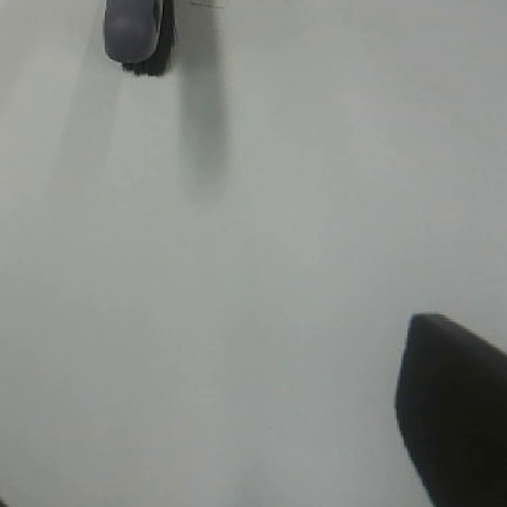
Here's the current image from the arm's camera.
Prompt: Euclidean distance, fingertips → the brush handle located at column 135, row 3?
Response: 25.1 cm

